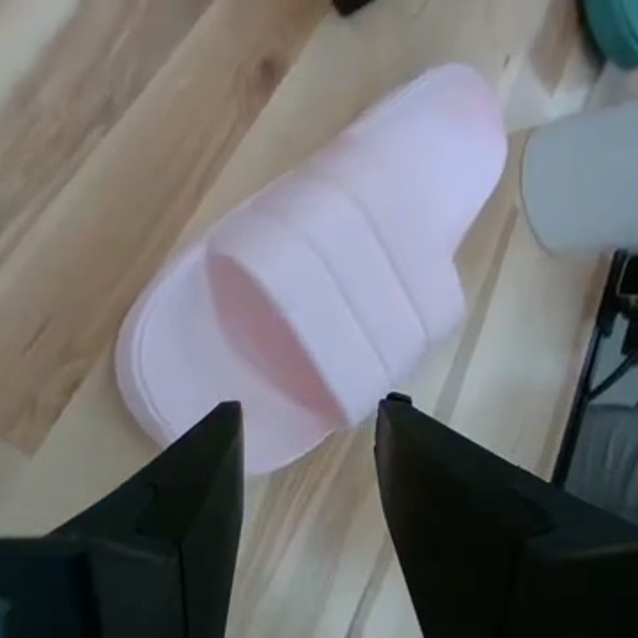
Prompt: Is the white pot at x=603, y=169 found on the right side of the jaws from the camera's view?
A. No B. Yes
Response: B

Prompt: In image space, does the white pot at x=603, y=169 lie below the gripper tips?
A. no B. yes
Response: A

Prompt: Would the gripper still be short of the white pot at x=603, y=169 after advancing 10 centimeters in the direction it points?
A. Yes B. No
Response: A

